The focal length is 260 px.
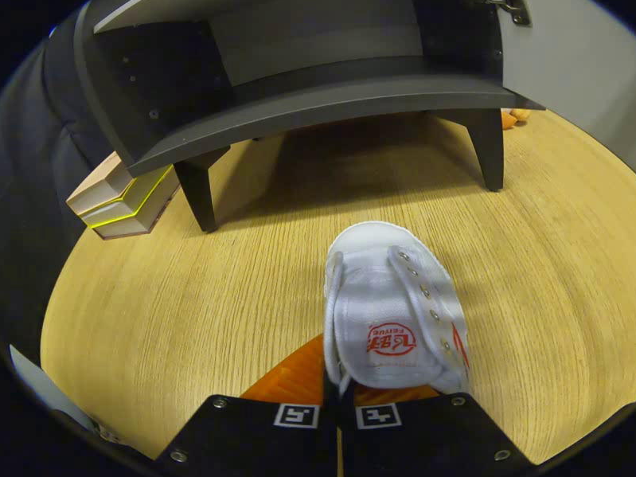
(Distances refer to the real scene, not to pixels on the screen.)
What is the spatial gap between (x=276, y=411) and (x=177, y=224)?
1.030ft

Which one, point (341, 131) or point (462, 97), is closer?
point (462, 97)

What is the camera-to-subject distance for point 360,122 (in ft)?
1.263

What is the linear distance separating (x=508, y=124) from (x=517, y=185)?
0.535 ft

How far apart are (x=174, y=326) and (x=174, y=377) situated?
0.184 ft

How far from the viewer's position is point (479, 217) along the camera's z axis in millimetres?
202

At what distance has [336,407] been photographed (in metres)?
0.076

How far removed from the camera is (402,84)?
0.162 meters

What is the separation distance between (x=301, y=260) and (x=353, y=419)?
6.70 inches

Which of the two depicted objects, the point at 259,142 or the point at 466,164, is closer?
the point at 466,164

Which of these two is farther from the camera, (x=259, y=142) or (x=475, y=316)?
(x=259, y=142)

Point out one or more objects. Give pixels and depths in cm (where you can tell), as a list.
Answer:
- shoe cabinet (305, 61): 33.1 cm
- light wood-grain tabletop (154, 308): 22.4 cm
- white canvas shoe (392, 308)

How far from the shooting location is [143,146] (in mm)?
187

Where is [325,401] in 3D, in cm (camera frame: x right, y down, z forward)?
(0.2, 7.0, 7.9)

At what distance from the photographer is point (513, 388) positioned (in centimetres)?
10.3

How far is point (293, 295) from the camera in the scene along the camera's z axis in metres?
0.203

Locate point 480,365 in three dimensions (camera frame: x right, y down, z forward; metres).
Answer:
(0.102, 0.096, 0.124)

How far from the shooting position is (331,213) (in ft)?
0.836
